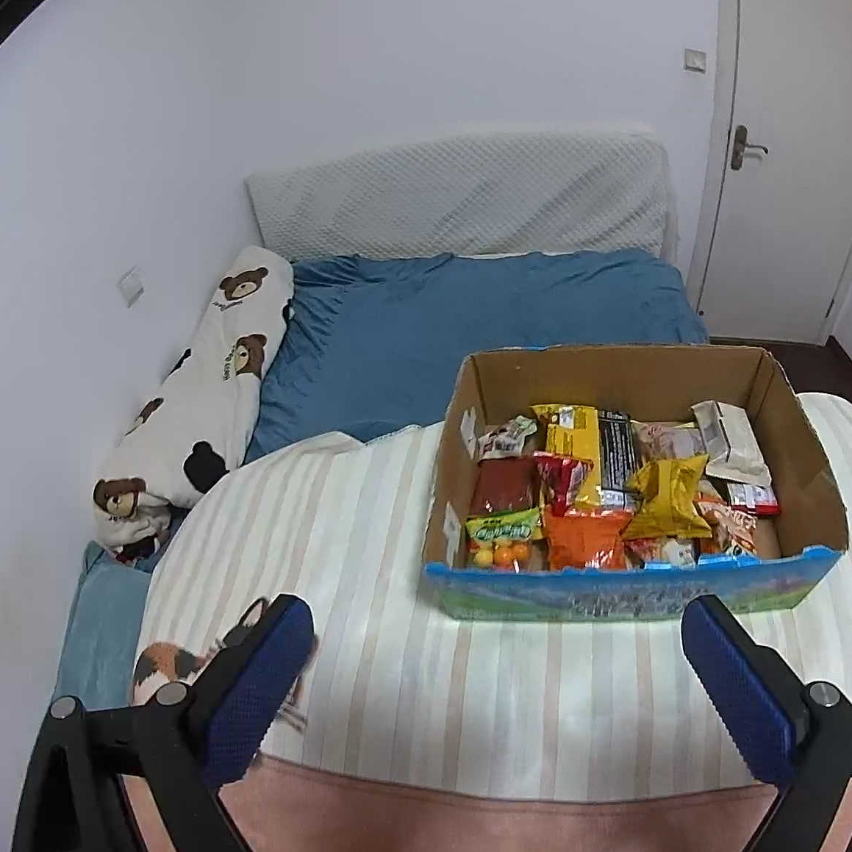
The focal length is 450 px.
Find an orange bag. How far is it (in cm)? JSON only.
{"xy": [584, 540], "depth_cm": 37.6}
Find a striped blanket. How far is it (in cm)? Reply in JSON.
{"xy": [360, 555], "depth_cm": 41.5}
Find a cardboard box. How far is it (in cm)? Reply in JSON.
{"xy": [808, 474], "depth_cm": 33.9}
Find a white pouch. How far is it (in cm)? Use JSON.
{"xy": [731, 437], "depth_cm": 40.3}
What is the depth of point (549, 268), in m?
1.37
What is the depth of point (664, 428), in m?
0.44
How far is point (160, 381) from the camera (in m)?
0.96
